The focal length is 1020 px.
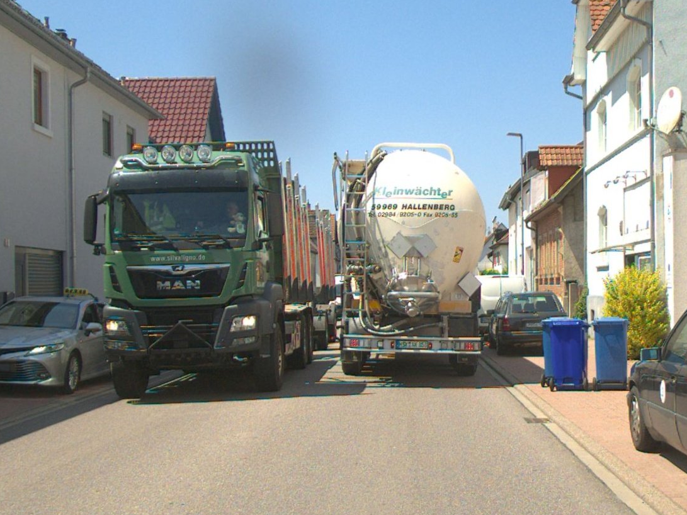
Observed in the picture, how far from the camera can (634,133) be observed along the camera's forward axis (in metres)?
23.4

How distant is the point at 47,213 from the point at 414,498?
18.4 meters

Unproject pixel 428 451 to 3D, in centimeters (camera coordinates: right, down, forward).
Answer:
(81, 177, 965)

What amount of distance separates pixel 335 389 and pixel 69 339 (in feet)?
13.9

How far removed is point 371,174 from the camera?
16.5 metres

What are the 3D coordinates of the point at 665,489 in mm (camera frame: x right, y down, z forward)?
(2448, 1686, 7514)

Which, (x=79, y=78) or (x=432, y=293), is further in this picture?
(x=79, y=78)

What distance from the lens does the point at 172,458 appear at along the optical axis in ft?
31.7

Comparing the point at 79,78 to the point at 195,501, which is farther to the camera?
the point at 79,78

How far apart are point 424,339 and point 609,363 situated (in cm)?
295

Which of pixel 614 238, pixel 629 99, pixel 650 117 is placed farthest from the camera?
pixel 614 238

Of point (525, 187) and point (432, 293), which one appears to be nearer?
point (432, 293)

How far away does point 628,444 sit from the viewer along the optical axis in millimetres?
9616

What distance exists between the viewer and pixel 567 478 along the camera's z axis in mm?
8173

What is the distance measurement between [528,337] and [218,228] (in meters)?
10.4

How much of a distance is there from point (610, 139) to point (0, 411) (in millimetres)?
17816

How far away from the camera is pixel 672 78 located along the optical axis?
21.4 meters

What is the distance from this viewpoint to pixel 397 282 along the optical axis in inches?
640

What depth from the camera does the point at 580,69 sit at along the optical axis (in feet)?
98.0

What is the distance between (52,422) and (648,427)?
761 centimetres

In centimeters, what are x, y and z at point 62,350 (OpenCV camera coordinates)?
(-432, 138, 1625)

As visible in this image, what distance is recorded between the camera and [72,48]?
26974mm

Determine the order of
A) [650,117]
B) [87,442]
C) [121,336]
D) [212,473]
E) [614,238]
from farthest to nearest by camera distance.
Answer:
[614,238]
[650,117]
[121,336]
[87,442]
[212,473]
